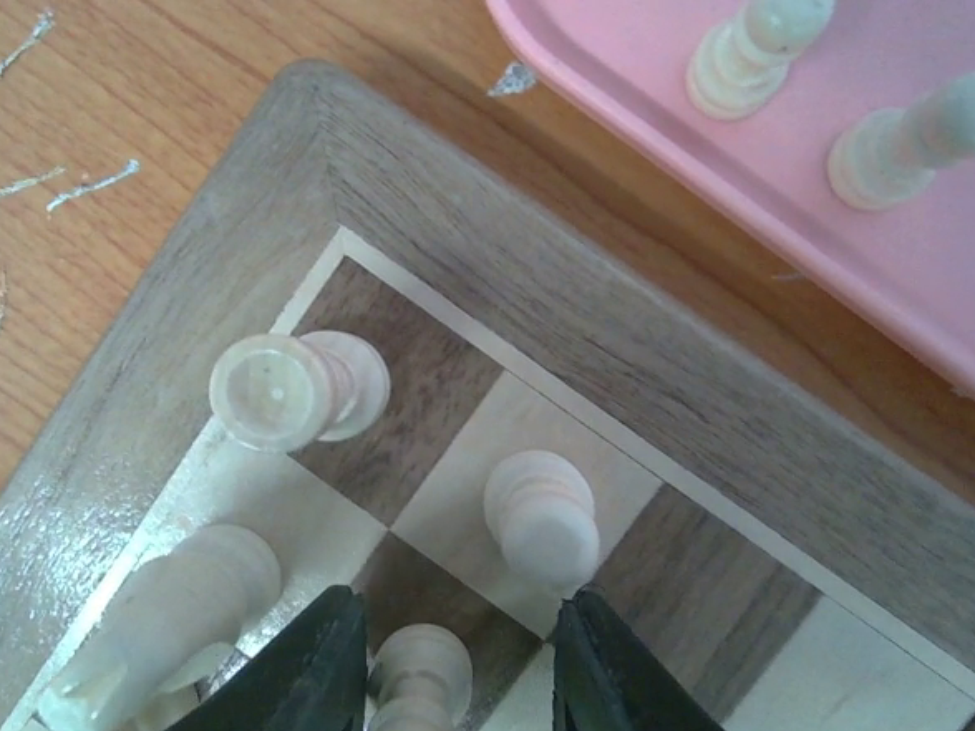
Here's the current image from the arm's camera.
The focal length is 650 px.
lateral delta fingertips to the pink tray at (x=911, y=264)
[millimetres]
Right: 79 millimetres.
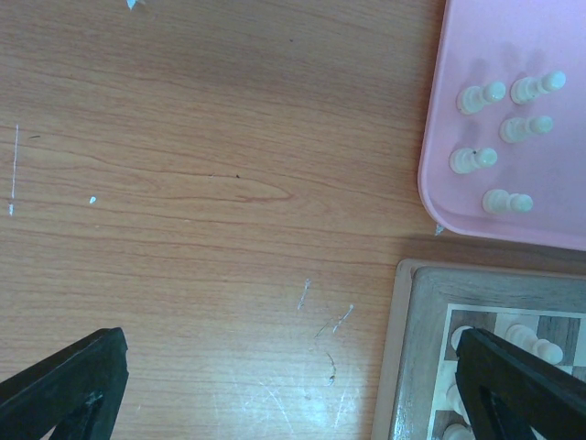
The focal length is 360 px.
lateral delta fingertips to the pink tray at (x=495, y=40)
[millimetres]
Right: 125 millimetres.
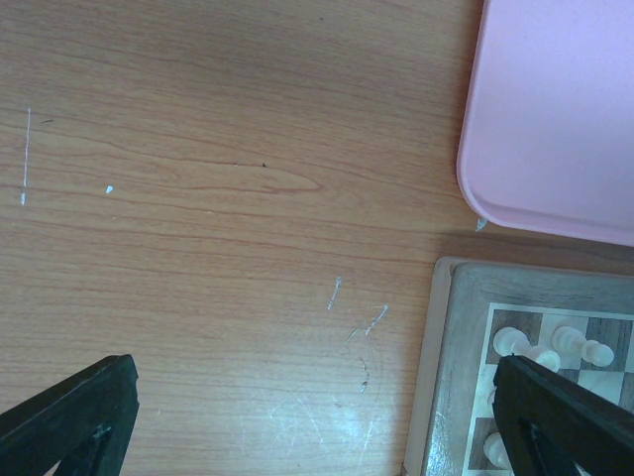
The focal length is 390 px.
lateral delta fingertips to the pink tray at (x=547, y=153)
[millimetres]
Right: 137 millimetres.
